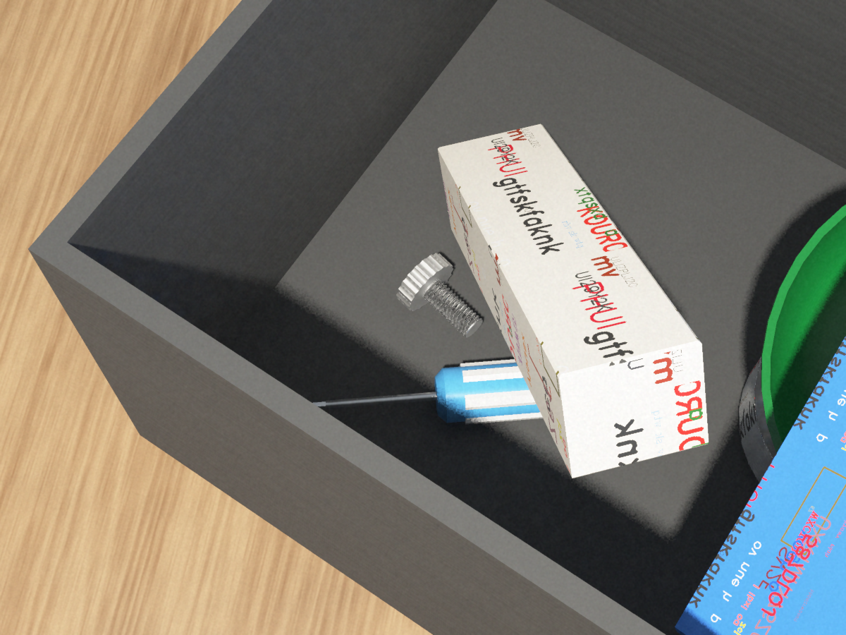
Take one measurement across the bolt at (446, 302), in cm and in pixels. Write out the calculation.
Actual size ≈ 3.3 cm
Opposite edges: (412, 270), (476, 330)
Apparent size = √((476 - 412)² + (330 - 270)²) = 88 px
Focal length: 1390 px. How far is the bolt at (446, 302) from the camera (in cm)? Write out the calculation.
Distance from the camera = focal length × actual size / apparent size = 1390 × 3.3 / 88 = 52.1 cm
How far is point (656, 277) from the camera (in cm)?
55.4
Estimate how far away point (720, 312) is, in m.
0.549
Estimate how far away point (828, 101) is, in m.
0.545
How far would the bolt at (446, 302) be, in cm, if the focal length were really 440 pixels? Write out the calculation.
Distance from the camera = focal length × actual size / apparent size = 440 × 3.3 / 88 = 16.5 cm
